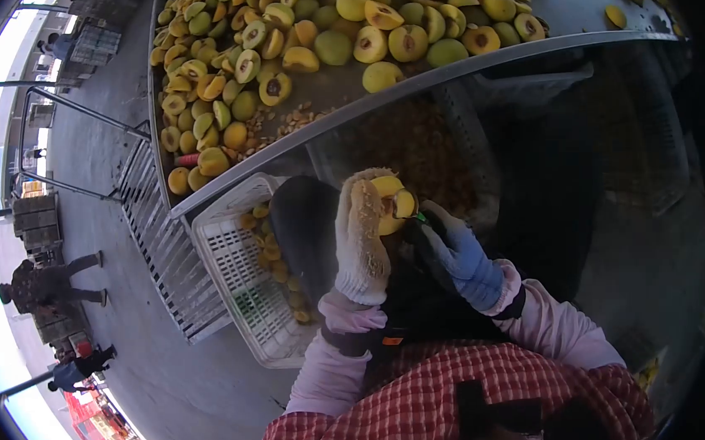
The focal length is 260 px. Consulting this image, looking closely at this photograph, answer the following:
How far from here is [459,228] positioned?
25.8cm

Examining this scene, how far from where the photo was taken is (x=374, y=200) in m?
0.239

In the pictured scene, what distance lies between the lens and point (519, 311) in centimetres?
24.0

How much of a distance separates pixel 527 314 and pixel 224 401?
1.883 metres

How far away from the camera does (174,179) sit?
17.46 inches

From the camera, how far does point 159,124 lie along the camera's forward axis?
452 mm

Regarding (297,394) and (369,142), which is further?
(369,142)

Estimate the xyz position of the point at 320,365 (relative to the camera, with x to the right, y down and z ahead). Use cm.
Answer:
(-3.7, 18.0, 28.2)

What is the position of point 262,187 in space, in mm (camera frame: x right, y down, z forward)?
(-247, -88, 674)

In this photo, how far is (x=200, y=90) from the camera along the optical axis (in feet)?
1.326

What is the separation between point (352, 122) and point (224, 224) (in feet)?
1.779

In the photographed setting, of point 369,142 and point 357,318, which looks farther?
point 369,142

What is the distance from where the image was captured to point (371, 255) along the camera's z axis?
246 millimetres

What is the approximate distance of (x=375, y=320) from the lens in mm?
291

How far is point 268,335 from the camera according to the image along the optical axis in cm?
77.2

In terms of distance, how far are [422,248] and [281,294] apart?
81.0cm

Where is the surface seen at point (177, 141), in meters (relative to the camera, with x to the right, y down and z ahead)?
(-0.390, -0.175, 0.460)

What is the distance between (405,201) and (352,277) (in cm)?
9.6

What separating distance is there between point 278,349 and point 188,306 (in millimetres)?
495

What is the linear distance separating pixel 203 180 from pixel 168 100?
0.737 ft
